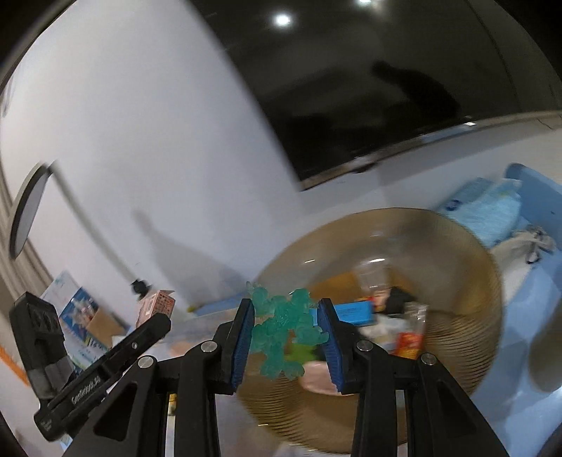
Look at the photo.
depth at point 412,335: 6.1 inches
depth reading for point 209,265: 14.1 inches
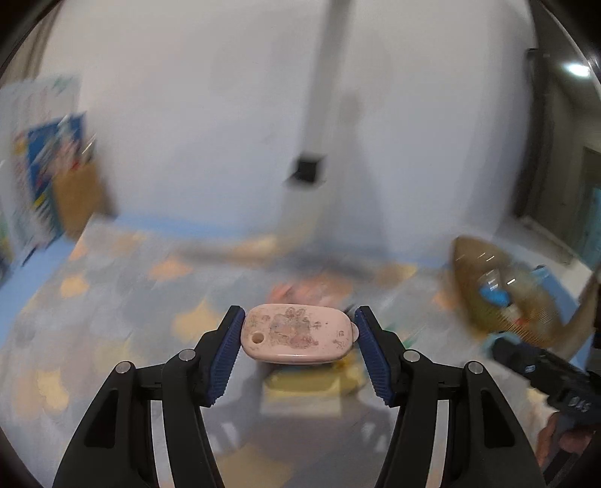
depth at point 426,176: 10.3 inches
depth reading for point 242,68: 7.8 inches
